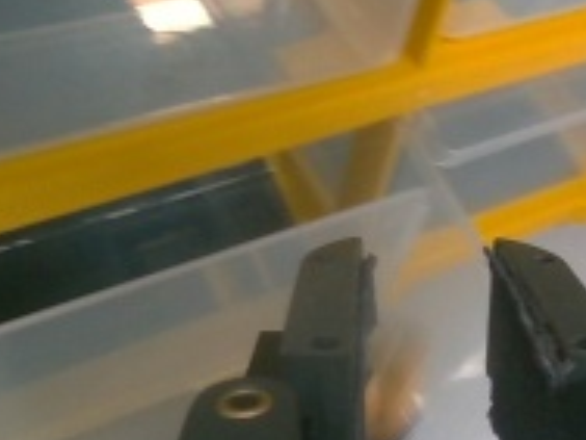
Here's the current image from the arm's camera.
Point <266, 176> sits 0.255 m from the camera.
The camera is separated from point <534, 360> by 0.071 m.
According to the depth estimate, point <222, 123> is 0.136 m from the camera.
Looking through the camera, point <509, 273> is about 0.082 m away.
